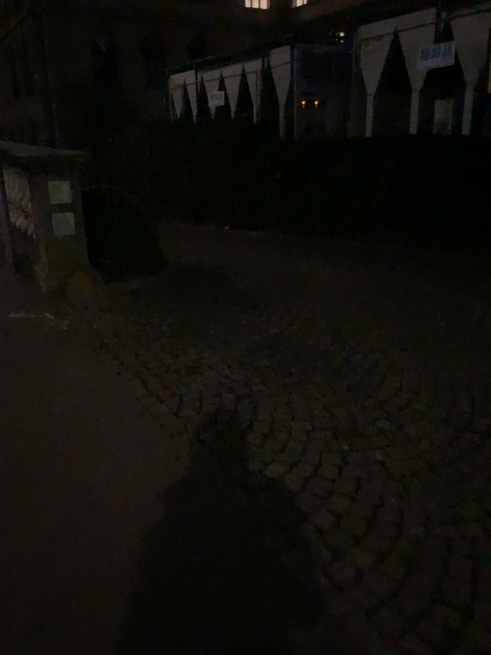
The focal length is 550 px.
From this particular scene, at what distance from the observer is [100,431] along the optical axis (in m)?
2.51

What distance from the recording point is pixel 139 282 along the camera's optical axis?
487cm

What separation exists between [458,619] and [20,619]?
124 centimetres

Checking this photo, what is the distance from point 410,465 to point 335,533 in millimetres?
551

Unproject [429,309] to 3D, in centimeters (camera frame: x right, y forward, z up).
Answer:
(150, 451, 15)

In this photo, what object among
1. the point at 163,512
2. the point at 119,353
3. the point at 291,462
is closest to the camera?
the point at 163,512

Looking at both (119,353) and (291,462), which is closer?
(291,462)

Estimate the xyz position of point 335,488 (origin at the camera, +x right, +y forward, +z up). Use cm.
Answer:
(35, 214, -62)

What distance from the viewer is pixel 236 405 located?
2768 mm

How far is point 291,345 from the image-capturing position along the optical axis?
11.7 feet

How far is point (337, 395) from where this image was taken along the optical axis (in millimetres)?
2898

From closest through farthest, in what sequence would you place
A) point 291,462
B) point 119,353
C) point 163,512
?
point 163,512
point 291,462
point 119,353

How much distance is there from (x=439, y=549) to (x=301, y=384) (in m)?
1.29

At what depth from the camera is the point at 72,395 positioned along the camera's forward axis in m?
2.84

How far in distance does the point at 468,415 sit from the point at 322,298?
2191mm

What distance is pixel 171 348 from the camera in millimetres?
3453

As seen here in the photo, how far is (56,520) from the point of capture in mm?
1964

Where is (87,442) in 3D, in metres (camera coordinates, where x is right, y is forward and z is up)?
(-0.69, 2.43, -0.50)

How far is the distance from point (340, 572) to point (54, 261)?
11.5 feet

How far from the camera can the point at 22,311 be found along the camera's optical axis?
3.98 meters

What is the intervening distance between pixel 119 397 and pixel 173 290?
199 centimetres
